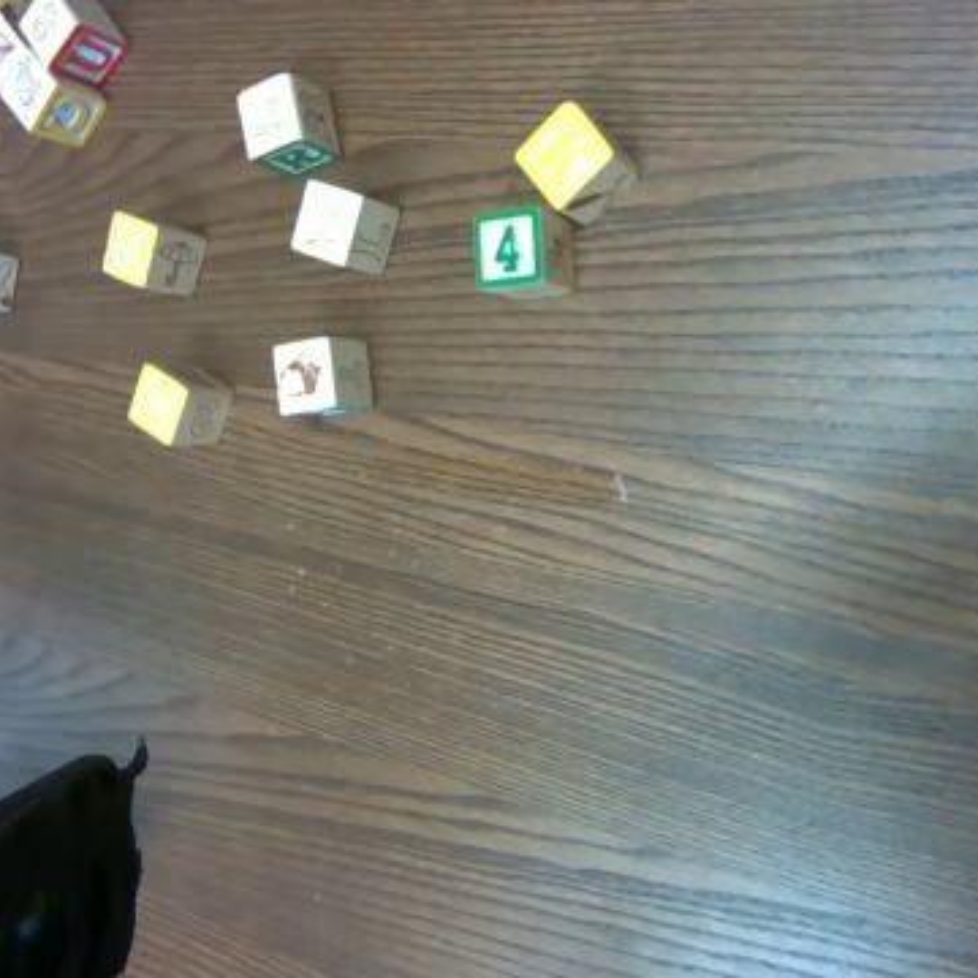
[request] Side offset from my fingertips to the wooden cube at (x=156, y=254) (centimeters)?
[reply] The side offset from the fingertips to the wooden cube at (x=156, y=254) works out to 20.9 cm to the left.
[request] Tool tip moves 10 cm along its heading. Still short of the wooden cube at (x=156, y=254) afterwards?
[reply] Yes
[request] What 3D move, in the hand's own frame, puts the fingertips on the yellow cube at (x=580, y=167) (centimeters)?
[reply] The TCP reaches the yellow cube at (x=580, y=167) after a tool-frame translation of 0.9 cm to the left, 4.3 cm up and 27.2 cm forward.
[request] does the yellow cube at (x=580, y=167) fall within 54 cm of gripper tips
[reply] Yes
